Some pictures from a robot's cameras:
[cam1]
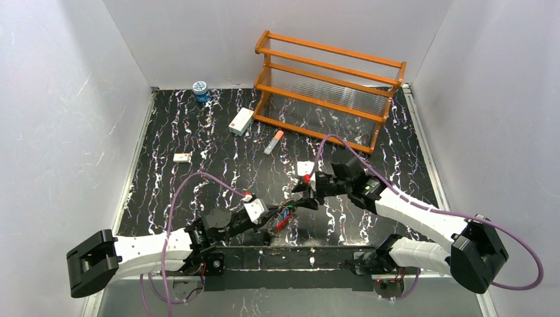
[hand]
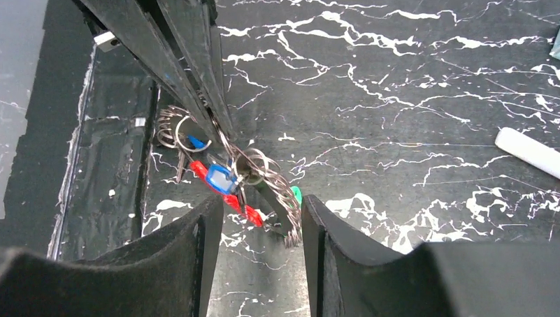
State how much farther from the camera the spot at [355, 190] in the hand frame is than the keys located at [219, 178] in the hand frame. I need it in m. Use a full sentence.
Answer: Along the optical axis, the spot at [355, 190] in the hand frame lies beyond the keys located at [219, 178] in the hand frame by 0.10m.
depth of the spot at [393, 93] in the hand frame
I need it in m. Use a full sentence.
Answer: By my estimate, the spot at [393, 93] in the hand frame is 0.33m from the camera.
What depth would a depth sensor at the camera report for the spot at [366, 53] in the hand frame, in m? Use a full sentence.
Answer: The spot at [366, 53] in the hand frame lies at roughly 0.34m from the camera.
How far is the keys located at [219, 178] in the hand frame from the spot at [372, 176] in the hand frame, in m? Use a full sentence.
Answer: The actual distance between the keys located at [219, 178] in the hand frame and the spot at [372, 176] in the hand frame is close to 0.17m.
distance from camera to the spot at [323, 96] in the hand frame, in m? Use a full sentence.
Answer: Relative to the camera, the spot at [323, 96] in the hand frame sits at a depth of 0.32m.
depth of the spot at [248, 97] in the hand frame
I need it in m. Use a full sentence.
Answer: The spot at [248, 97] in the hand frame lies at roughly 0.31m from the camera.
